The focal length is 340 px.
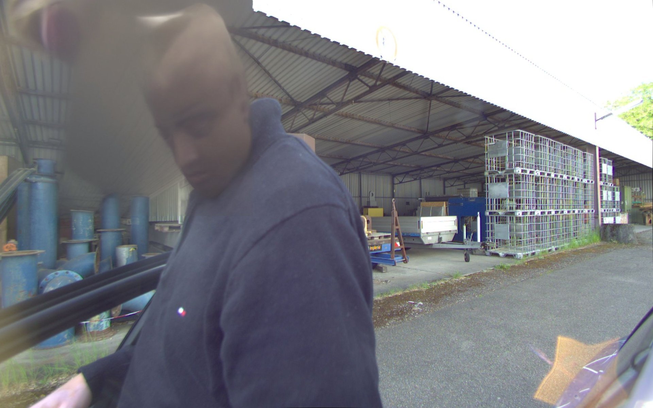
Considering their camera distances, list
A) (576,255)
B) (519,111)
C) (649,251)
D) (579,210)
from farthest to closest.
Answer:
(579,210), (649,251), (576,255), (519,111)

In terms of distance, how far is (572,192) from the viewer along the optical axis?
13.3 metres

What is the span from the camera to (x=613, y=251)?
10.6m

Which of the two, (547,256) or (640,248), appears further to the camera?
(640,248)

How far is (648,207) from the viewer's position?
87.6ft

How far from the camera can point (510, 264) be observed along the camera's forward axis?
8.12 meters

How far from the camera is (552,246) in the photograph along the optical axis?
1035 centimetres

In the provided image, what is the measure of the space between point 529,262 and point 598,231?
23.7ft

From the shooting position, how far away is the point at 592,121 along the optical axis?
13.5m

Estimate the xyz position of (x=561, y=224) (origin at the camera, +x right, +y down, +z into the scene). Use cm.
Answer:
(807, 78, 1140)

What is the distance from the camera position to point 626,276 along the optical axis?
712cm

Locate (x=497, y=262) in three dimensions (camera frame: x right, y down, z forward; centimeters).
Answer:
(437, 149, 841)

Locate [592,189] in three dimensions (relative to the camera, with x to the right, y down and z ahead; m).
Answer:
(10.92, -0.39, 13.62)

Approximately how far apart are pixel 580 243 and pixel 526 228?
2.29 meters

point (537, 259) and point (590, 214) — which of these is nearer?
point (537, 259)

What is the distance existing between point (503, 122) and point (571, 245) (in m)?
7.07

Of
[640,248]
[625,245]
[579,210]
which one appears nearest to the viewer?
[640,248]

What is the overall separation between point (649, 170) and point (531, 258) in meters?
34.7

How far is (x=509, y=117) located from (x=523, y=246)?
215 inches

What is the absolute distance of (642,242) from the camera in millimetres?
12730

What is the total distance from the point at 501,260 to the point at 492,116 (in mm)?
8287

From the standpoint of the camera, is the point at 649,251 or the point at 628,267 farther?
the point at 649,251

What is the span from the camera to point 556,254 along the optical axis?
9854 mm
